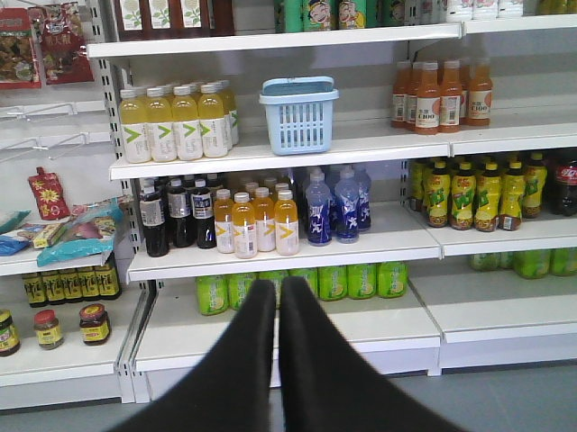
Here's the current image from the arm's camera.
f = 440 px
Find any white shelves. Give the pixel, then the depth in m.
(380,327), 1.36 m

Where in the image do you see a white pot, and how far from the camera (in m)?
I don't see the white pot anywhere in the frame.

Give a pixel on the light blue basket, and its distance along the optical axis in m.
(299,125), 1.12 m

